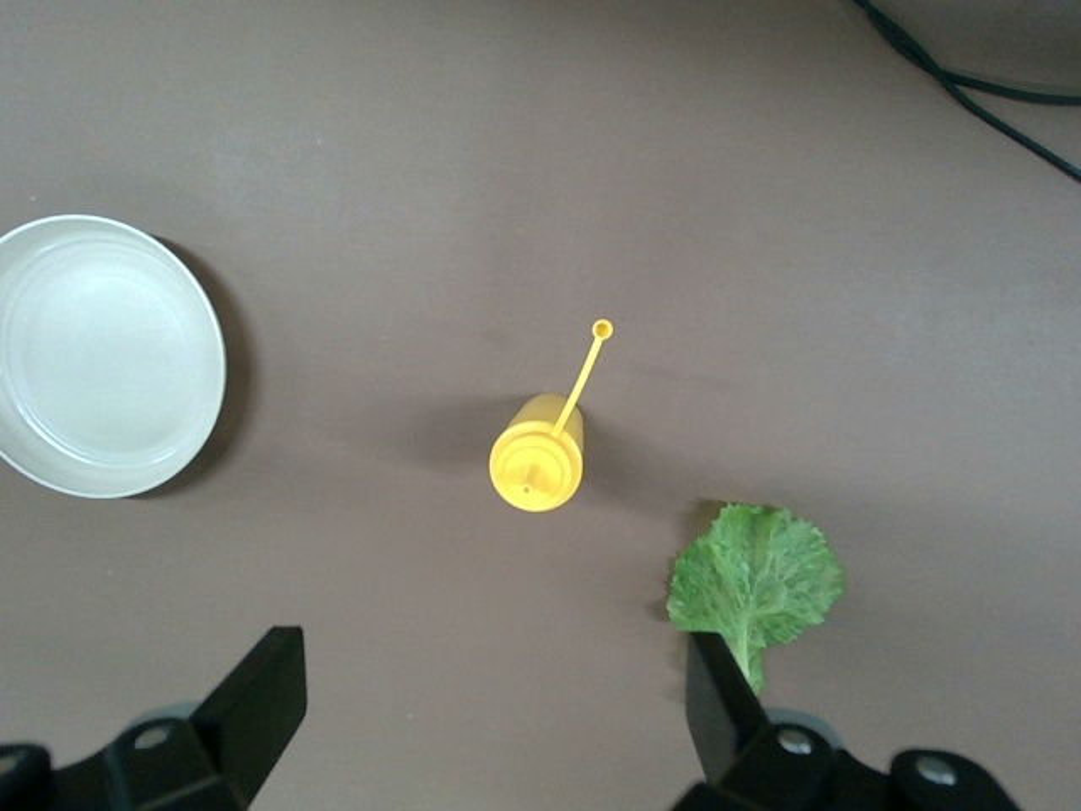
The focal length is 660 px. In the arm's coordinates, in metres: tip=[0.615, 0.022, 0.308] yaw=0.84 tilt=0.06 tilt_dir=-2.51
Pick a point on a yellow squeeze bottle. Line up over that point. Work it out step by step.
Yellow squeeze bottle: pixel (534, 465)
Spot straight below the gripper: (536, 497)
Offset right in the image ~ -0.001 m
Offset up in the image ~ 0.016 m
Image right, in the arm's axes = (cos(yaw), sin(yaw)) = (cos(0.84), sin(0.84)) = (0.667, 0.745)
Image up, in the arm's axes = (-sin(yaw), cos(yaw)) = (-0.745, 0.667)
Move = offset right * image right + offset up * image up = -0.001 * (0.667, 0.745) + 0.016 * (-0.745, 0.667) = (-0.013, 0.010) m
Target = tip + move = (0.615, 0.022) + (-0.013, 0.010) = (0.602, 0.032) m
Distance to move = sqrt((-0.013)**2 + 0.010**2) = 0.016 m
Lined up already (within 0.02 m)? 0.016 < 0.02, so yes
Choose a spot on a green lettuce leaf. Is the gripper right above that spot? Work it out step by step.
Green lettuce leaf: pixel (760, 578)
Spot straight below the gripper: (536, 497)
Offset right in the image ~ 0.149 m
Offset up in the image ~ -0.091 m
Image right, in the arm's axes = (cos(yaw), sin(yaw)) = (cos(0.84), sin(0.84)) = (0.667, 0.745)
Image up, in the arm's axes = (-sin(yaw), cos(yaw)) = (-0.745, 0.667)
Move = offset right * image right + offset up * image up = 0.149 * (0.667, 0.745) + (-0.091) * (-0.745, 0.667) = (0.167, 0.050) m
Target = tip + move = (0.615, 0.022) + (0.167, 0.050) = (0.782, 0.072) m
Distance to move = sqrt(0.167**2 + 0.050**2) = 0.174 m
Lined up (within 0.02 m)? 0.174 >= 0.02, so no
